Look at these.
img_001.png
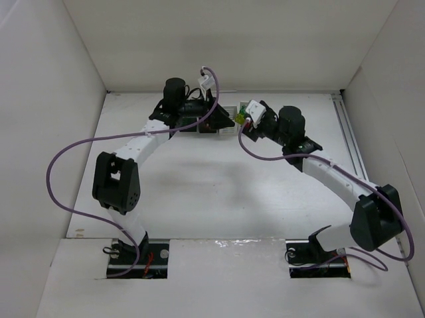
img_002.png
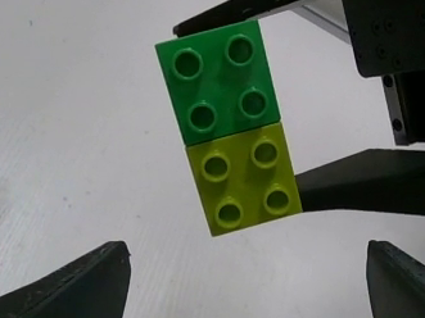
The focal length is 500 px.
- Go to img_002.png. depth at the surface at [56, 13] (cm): 51.0
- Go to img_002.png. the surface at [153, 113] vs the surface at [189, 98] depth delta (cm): 33.5
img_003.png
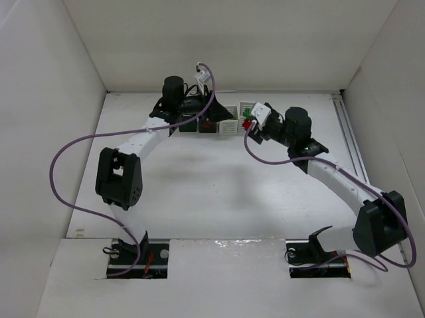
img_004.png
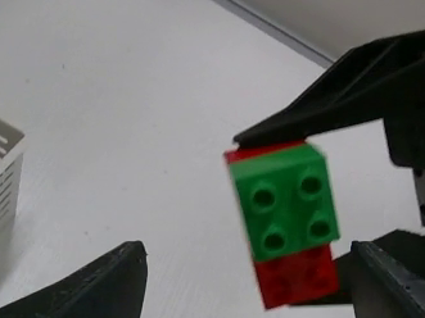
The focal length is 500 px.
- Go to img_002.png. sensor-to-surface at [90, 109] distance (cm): 46.5
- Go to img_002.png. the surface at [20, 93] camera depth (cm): 44.9
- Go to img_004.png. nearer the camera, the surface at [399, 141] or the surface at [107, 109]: surface at [399, 141]
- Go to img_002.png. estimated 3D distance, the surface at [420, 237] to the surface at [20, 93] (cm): 42.8
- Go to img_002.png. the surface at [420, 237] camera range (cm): 53.7
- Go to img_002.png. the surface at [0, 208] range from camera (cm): 38.8
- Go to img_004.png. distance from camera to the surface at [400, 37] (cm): 20.2
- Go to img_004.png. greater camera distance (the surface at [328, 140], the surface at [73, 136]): surface at [328, 140]
